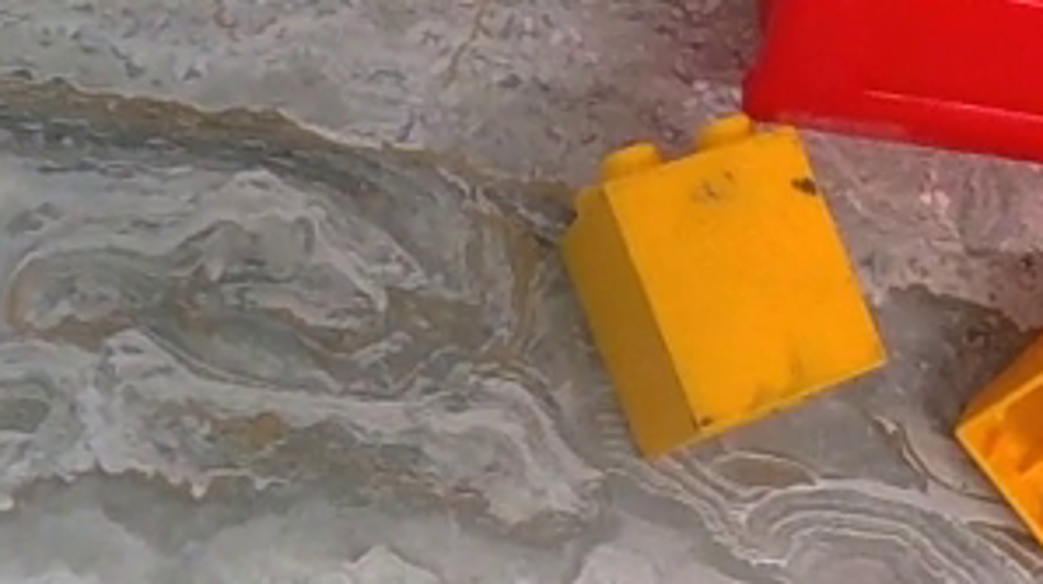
<question>Is it true that the yellow cube located at (719,278) is anywhere but the left half of the image?</question>
<answer>yes</answer>
<question>Using clock directions with 12 straight ahead, is the yellow cube located at (719,278) nearer 3 o'clock or 9 o'clock for someone in front of the camera facing it?</question>
<answer>9 o'clock</answer>
